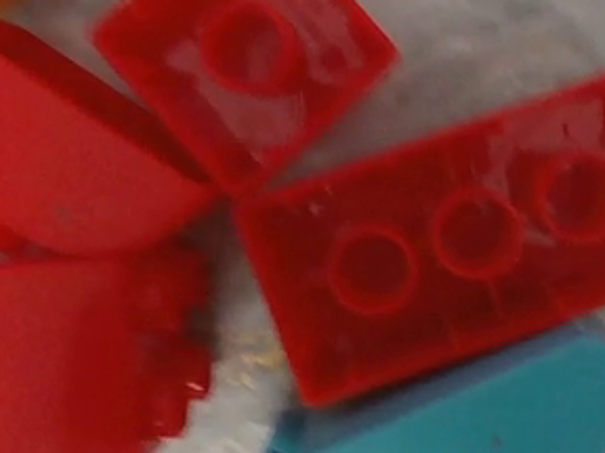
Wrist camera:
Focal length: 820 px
How far does the camera sit from the spot at pixel (276, 250)?
Answer: approx. 12.0 centimetres
Could you figure out which of the spot at pixel (242, 349) and the spot at pixel (53, 110) is farther away?
Answer: the spot at pixel (242, 349)
What depth would a depth sensor at the camera report for the spot at pixel (13, 131)?
Answer: approx. 11.3 centimetres
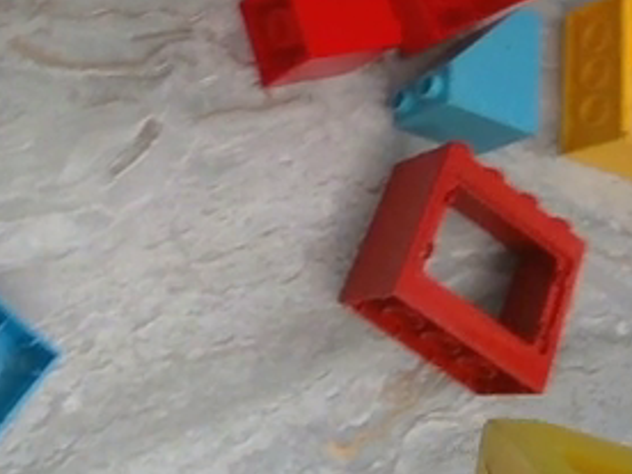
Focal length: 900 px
How far does the camera sit from the spot at pixel (106, 301)?
Answer: approx. 26.3 centimetres
Could you figure out which of the spot at pixel (534, 232) and the spot at pixel (138, 321) is farther away?
Answer: the spot at pixel (534, 232)
What depth would a depth sensor at the camera report for the spot at pixel (573, 193)?
Answer: approx. 37.0 centimetres
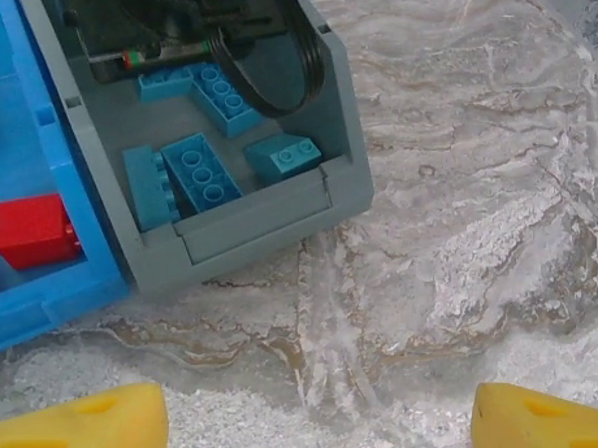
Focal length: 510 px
How far does the camera sit from the spot at pixel (588, 439)?
Answer: approx. 6.8 centimetres
Could you figure out which of the spot at pixel (165, 74) and the spot at pixel (102, 14) is farther away?
Answer: the spot at pixel (165, 74)
What depth would a depth sensor at the camera report for the spot at pixel (20, 318)?
Answer: approx. 26.8 centimetres
